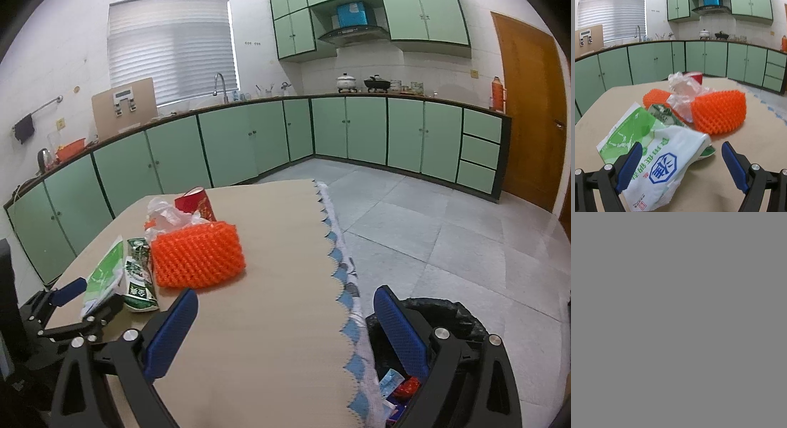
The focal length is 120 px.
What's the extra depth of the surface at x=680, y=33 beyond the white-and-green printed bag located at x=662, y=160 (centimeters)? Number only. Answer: 271.9
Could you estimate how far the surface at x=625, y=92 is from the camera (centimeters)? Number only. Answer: 42.4
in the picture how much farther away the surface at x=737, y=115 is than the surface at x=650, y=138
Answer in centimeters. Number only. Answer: 5.6
